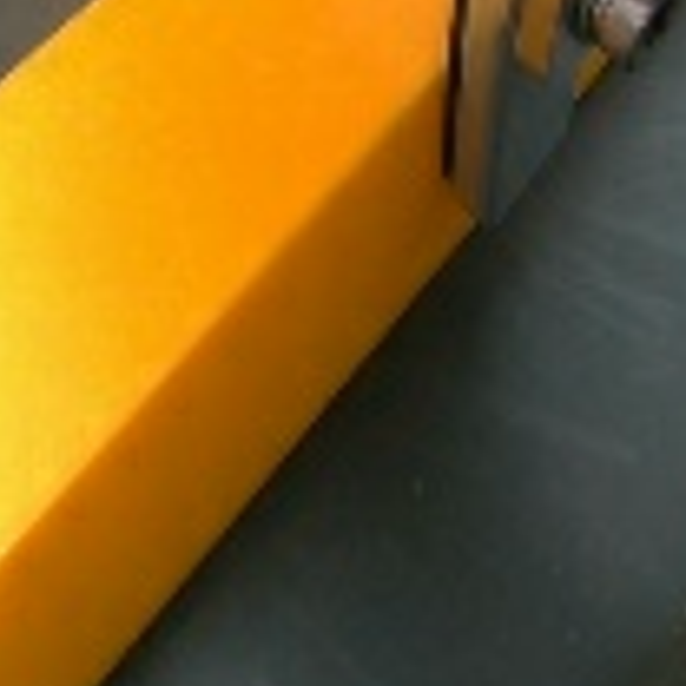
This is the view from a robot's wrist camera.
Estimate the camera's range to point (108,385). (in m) Maybe 0.101m.
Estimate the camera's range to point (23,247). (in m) Maybe 0.107m.
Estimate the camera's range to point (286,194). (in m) Maybe 0.110m.
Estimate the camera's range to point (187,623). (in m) Maybe 0.135m.
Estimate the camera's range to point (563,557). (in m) Maybe 0.139m.
